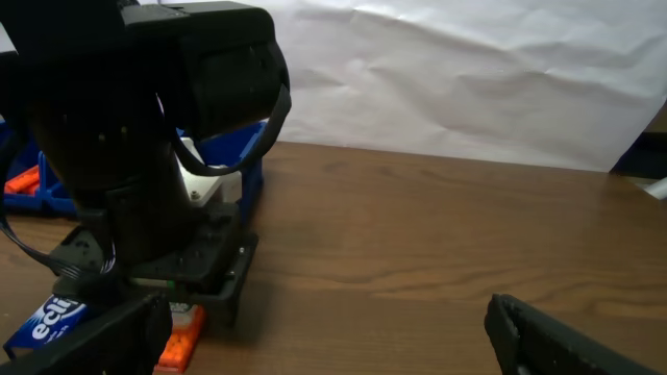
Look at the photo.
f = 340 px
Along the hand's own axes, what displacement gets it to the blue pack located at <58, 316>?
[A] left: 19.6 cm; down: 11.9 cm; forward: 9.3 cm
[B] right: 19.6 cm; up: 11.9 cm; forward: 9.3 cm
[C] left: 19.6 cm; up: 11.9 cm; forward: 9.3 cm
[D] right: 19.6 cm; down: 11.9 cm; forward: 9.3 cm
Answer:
[A] left: 19.6 cm; down: 11.9 cm; forward: 9.3 cm
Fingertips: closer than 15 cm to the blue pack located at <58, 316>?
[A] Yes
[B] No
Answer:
[B] No
